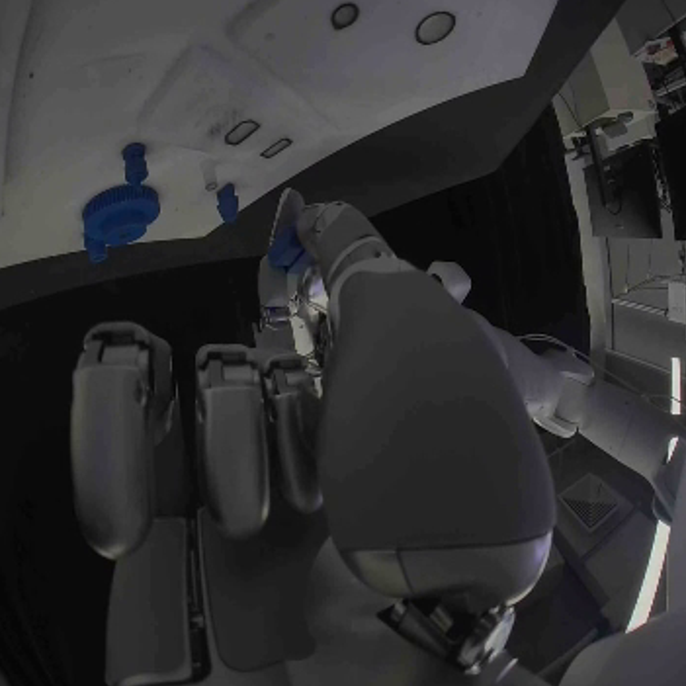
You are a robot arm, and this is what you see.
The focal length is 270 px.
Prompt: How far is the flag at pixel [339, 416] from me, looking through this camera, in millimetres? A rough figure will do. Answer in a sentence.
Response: There isn't a flag in this view.

Prompt: Tell me how far into the scene the point at [358, 63] sits, measured from the camera. In millimetres, please. A rough figure will do. Answer in a sentence.
Response: The depth is 107 mm.

Prompt: At which pixel can you see a small blue peg, and how far away, in millimetres?
Response: [227, 200], 206 mm

